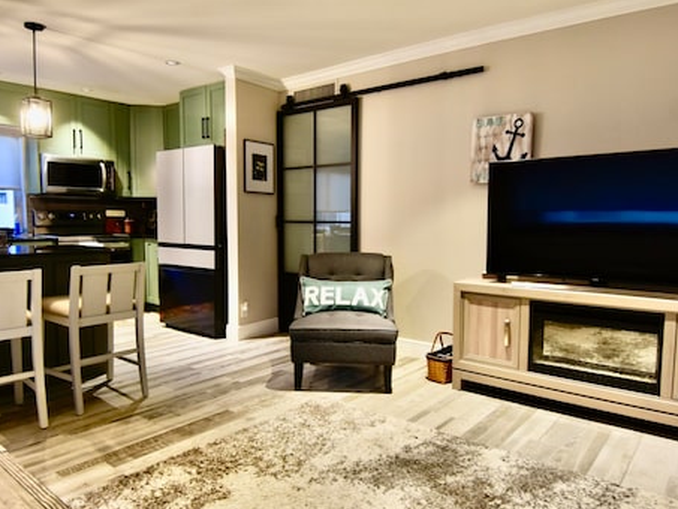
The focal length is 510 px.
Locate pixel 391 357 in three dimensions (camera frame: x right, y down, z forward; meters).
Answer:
(0.34, 0.66, 3.29)

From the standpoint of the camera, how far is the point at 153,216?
6.59 metres

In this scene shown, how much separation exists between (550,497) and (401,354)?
7.45 feet

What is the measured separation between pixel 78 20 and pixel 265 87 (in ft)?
5.99

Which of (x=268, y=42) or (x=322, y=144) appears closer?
(x=268, y=42)

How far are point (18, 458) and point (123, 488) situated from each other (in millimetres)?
683

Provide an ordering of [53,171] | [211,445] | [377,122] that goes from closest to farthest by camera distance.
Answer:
[211,445]
[377,122]
[53,171]

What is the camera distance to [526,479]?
225cm

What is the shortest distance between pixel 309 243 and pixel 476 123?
1.99m

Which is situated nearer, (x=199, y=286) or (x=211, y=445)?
(x=211, y=445)

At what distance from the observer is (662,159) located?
2.85m

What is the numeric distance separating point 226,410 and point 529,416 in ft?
5.90

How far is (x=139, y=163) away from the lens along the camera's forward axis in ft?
20.7

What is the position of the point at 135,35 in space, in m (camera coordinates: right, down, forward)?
(-1.54, -1.66, 3.90)

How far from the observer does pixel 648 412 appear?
2782mm

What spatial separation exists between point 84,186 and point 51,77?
1218mm

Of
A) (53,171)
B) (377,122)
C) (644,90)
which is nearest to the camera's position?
(644,90)

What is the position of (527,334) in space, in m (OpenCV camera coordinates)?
(1.17, 0.50, 3.20)

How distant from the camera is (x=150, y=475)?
2.25 metres

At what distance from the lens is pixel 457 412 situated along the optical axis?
10.1ft

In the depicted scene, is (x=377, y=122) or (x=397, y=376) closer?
(x=397, y=376)

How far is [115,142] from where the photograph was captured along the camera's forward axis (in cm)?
619

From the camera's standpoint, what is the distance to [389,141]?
4.41m
